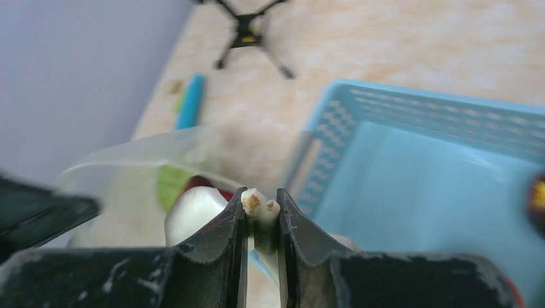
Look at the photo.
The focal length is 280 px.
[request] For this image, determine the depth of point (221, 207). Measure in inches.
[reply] Estimated at 6.1 inches.
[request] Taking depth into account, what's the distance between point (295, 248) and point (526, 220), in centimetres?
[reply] 26.4 centimetres
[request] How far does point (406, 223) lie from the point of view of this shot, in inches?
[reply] About 11.1 inches.
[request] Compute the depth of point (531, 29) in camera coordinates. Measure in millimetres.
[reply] The depth is 282 millimetres.
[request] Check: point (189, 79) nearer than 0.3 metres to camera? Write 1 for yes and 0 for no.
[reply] 0
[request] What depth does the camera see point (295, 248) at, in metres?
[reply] Depth: 0.074 metres.
